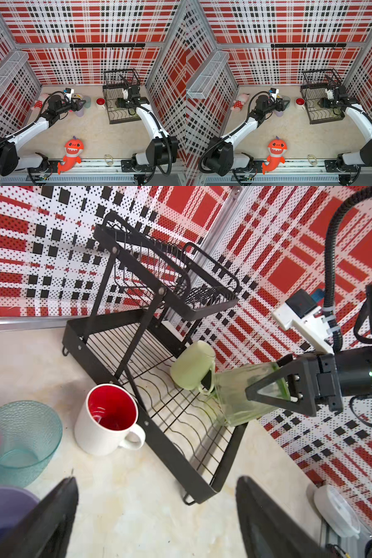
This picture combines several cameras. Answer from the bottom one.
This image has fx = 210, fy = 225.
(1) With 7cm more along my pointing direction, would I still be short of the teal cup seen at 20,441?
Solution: yes
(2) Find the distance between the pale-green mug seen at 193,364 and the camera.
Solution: 50.4cm
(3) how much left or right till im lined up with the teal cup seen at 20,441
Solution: left by 18.7cm
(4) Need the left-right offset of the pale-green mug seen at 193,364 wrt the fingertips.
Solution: right by 9.2cm
